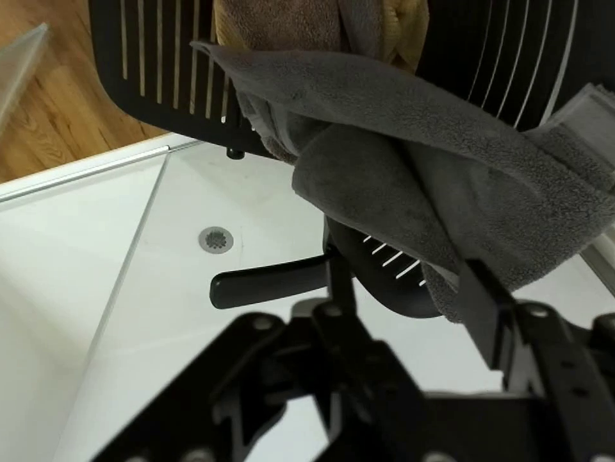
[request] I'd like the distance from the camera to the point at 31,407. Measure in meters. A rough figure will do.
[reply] 1.6 m
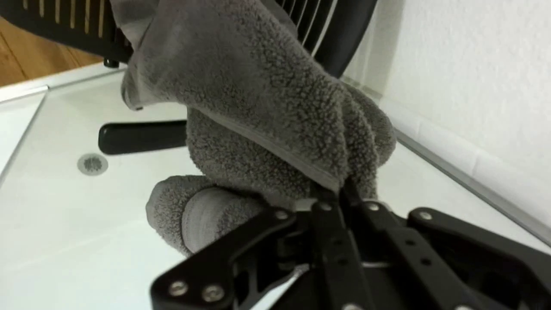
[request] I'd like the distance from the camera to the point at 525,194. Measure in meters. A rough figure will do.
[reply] 0.5 m
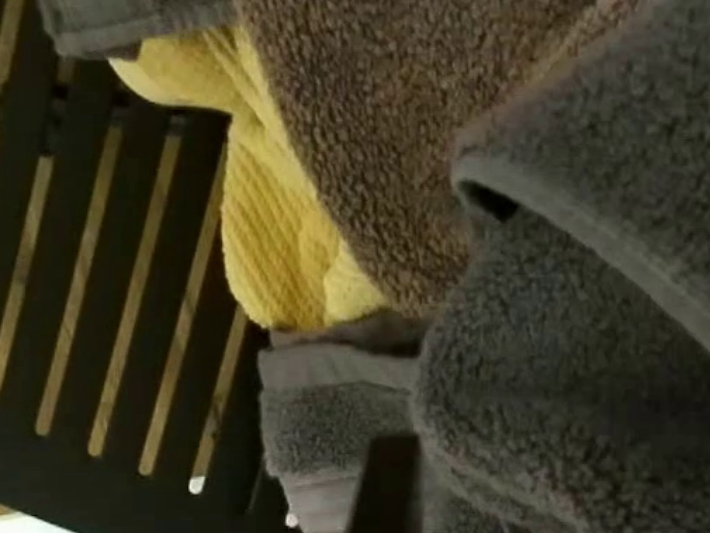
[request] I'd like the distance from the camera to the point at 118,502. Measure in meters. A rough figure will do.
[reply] 0.5 m
